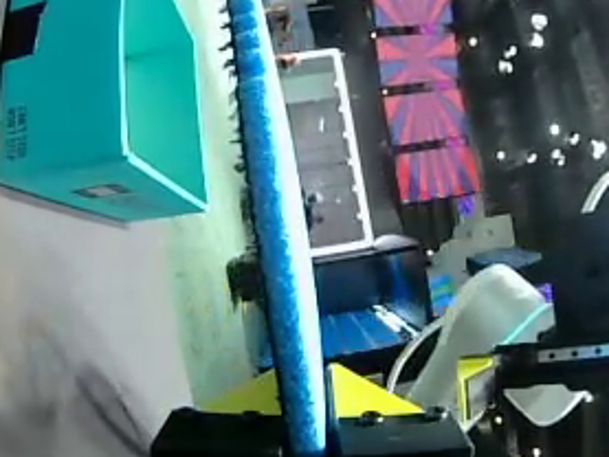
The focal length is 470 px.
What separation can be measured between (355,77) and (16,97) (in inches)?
250.66

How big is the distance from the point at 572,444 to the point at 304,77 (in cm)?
654.2

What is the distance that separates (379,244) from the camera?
6.513 metres

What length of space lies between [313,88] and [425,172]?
199.7 cm

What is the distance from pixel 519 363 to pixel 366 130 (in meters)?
6.360

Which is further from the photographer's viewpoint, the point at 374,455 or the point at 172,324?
the point at 172,324

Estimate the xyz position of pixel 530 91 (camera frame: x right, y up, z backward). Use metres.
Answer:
(3.078, 1.854, -5.620)

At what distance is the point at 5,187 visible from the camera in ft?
1.248

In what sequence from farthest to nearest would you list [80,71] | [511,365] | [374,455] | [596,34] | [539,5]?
[539,5] → [596,34] → [80,71] → [511,365] → [374,455]

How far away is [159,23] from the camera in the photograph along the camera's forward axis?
0.655m

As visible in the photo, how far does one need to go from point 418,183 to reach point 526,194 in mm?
1600

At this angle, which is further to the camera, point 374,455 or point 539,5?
point 539,5

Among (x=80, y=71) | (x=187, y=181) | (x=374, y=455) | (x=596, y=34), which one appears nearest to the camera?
(x=374, y=455)

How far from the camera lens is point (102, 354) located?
542mm

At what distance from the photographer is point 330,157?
6.408 meters

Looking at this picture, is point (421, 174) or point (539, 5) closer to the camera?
point (539, 5)

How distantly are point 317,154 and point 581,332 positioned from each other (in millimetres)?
6259

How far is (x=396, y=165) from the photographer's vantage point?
21.244ft

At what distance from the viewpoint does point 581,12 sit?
14.375 feet

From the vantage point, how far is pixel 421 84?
20.740 feet

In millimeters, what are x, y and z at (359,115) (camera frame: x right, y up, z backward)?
(764, 1588, -6379)

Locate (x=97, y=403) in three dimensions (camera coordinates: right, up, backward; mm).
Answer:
(-252, -213, -498)

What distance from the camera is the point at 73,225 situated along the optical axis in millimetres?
524
